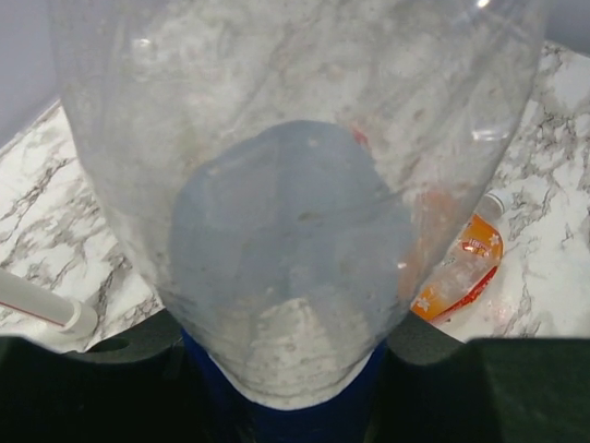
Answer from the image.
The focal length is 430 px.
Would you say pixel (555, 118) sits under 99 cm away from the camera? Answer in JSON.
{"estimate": true}
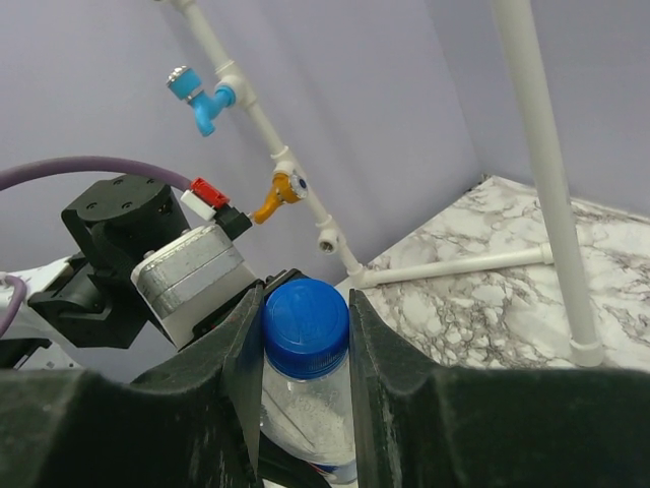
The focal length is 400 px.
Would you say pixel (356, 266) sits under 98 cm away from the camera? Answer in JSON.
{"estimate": true}
